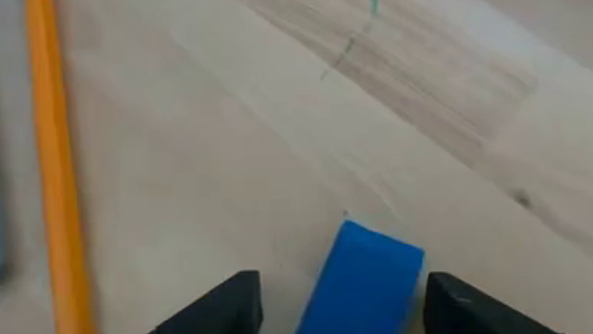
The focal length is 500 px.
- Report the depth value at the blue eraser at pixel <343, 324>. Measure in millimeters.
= 93
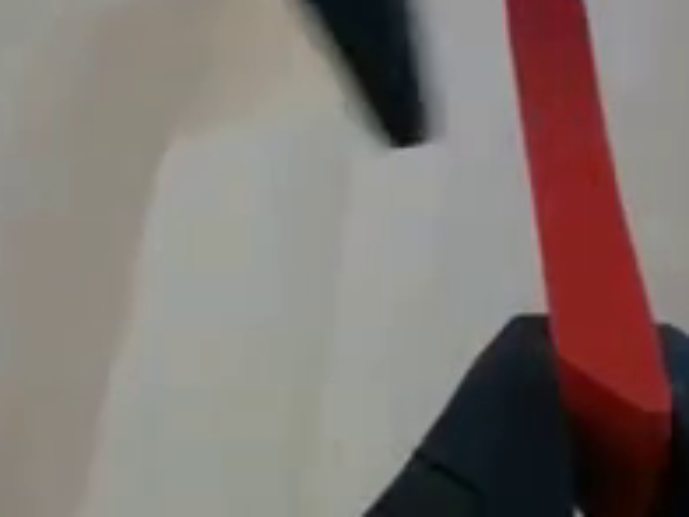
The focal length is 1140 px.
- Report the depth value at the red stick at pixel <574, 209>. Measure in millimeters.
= 99
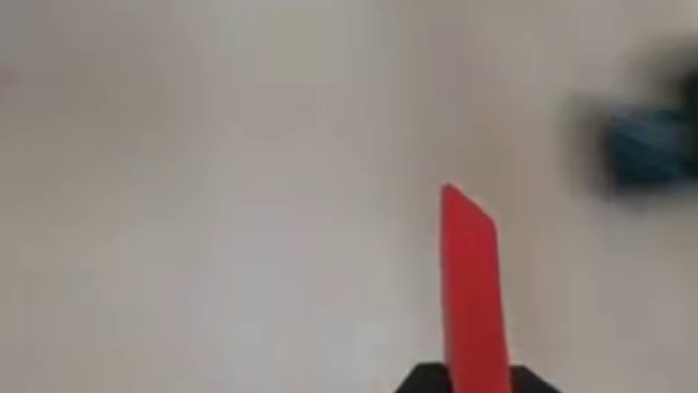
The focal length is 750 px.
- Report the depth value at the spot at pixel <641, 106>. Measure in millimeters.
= 288
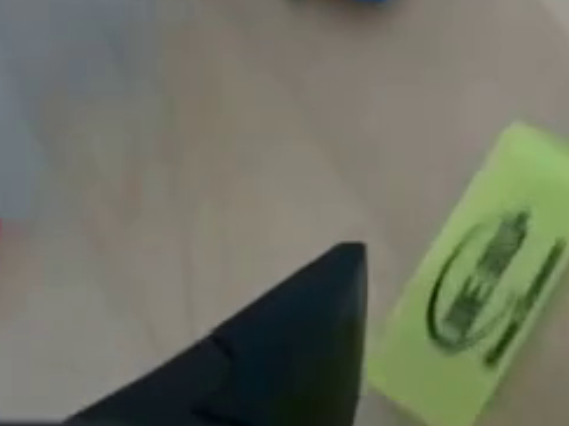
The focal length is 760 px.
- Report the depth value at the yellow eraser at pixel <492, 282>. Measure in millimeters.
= 124
